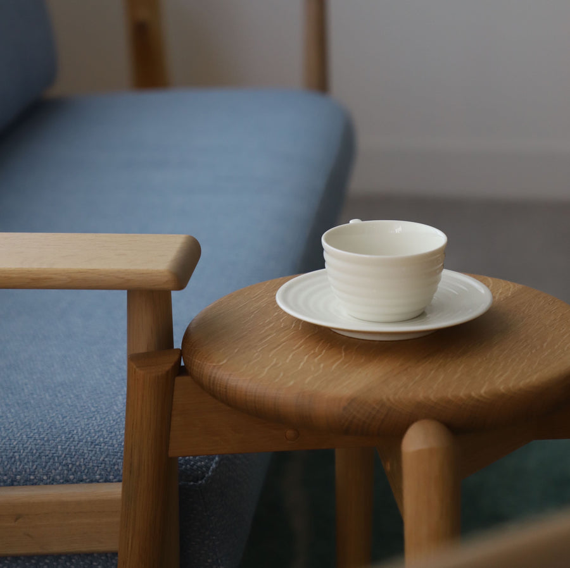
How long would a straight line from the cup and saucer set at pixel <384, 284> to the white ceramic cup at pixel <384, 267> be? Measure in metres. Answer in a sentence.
The Euclidean distance from the cup and saucer set at pixel <384, 284> to the white ceramic cup at pixel <384, 267> measures 0.012 m.

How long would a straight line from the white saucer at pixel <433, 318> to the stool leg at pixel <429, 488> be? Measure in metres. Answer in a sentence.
The Euclidean distance from the white saucer at pixel <433, 318> to the stool leg at pixel <429, 488> measures 0.135 m.

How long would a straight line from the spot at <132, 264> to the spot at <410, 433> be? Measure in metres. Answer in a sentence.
The Euclidean distance from the spot at <132, 264> to the spot at <410, 433> measures 0.241 m.

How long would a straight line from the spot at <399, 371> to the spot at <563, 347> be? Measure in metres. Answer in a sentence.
The Euclidean distance from the spot at <399, 371> to the spot at <563, 347> measures 0.119 m.

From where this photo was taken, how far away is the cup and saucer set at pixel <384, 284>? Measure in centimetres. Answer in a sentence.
Measured from the camera, the cup and saucer set at pixel <384, 284> is 81.0 cm away.

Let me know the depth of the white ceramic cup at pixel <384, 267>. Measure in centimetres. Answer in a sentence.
In camera coordinates, the white ceramic cup at pixel <384, 267> has a depth of 80.8 cm.

